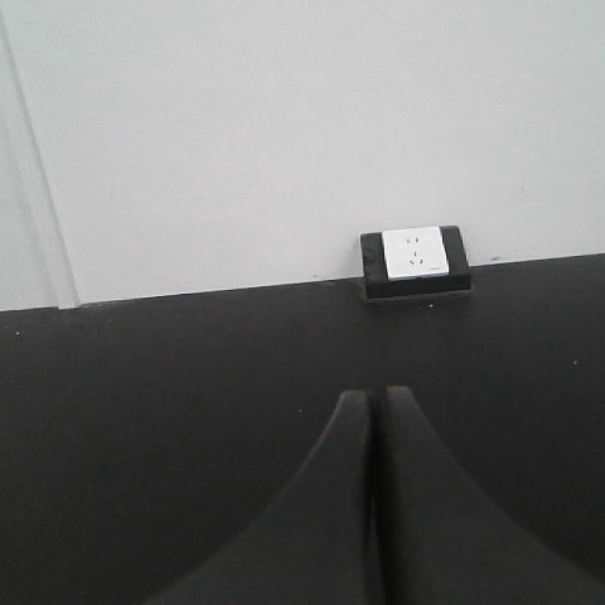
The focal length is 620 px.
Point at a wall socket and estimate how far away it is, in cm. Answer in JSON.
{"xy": [415, 251], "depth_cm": 87.3}
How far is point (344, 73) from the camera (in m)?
0.82
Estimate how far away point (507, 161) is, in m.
0.89
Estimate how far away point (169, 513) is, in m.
0.49
